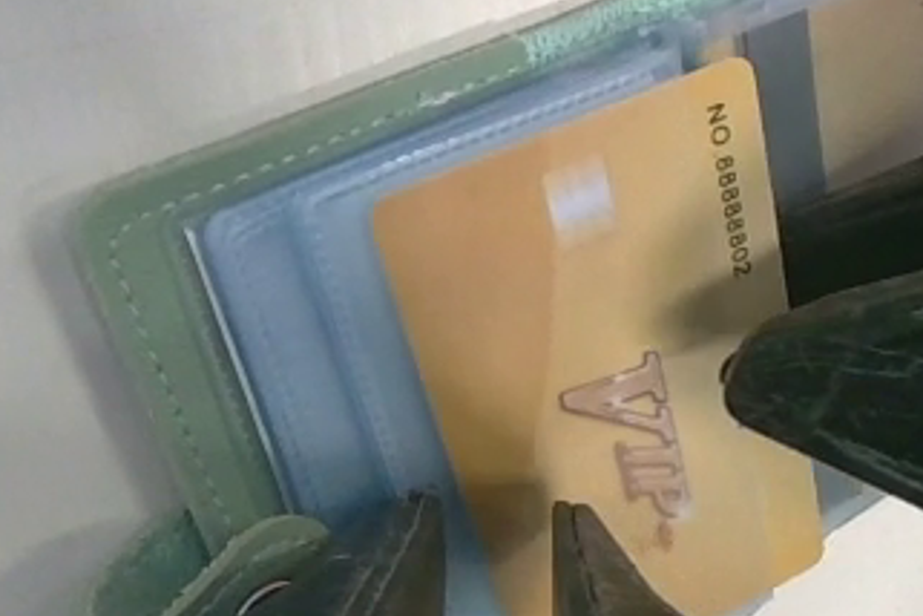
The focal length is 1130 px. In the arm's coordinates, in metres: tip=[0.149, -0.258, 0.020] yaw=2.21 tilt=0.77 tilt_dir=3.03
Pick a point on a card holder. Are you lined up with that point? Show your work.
Card holder: pixel (153, 352)
Where the gripper would land if it went straight down: (470, 499)
Error right in the picture ≈ -0.038 m
Error up in the picture ≈ 0.026 m
Picture right, in the arm's axes = (cos(yaw), sin(yaw)) = (cos(2.21), sin(2.21)) = (-0.597, 0.803)
Picture up, in the arm's axes = (-sin(yaw), cos(yaw)) = (-0.803, -0.597)
Move = error right * picture right + error up * picture up = -0.038 * (-0.597, 0.803) + 0.026 * (-0.803, -0.597) = (0.002, -0.046) m
Goal = tip + move = (0.149, -0.258) + (0.002, -0.046) = (0.151, -0.304) m
Distance to move = sqrt(0.002^2 + (-0.046)^2) = 0.046 m
Lined up (within 0.02 m)? 0.046 >= 0.02, so no
